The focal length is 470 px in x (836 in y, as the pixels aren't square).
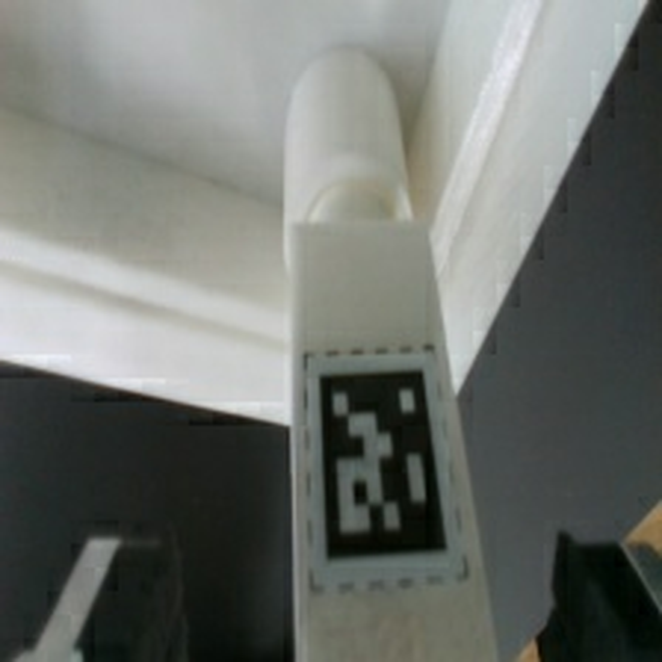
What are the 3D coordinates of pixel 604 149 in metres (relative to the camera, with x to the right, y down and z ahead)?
(0.084, -0.031, 0.146)

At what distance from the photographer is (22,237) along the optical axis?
0.117 meters

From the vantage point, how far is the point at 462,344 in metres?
0.140

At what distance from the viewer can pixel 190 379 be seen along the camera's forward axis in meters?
0.137

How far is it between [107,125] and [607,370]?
0.194 meters

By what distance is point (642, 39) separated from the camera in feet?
0.428

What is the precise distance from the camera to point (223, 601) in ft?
0.907

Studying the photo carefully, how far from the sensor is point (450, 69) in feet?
0.386

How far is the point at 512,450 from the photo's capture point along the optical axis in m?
0.220

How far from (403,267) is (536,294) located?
0.317ft

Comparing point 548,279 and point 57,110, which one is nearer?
point 57,110

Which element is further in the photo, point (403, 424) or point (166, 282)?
point (166, 282)

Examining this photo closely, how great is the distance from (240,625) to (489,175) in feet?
0.787

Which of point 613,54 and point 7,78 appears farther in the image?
point 7,78

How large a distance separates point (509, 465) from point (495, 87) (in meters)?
0.148

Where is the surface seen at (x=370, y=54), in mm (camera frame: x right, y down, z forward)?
(9, -41, 126)

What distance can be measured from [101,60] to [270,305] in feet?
0.188

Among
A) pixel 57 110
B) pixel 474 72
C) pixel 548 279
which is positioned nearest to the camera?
pixel 474 72

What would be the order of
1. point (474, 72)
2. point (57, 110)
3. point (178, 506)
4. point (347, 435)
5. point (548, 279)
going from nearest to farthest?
point (347, 435), point (474, 72), point (57, 110), point (548, 279), point (178, 506)

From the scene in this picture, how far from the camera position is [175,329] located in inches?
5.11

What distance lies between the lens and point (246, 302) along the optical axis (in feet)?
0.426

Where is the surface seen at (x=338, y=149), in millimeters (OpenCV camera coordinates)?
(1, -23, 109)

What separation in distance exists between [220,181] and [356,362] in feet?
0.235
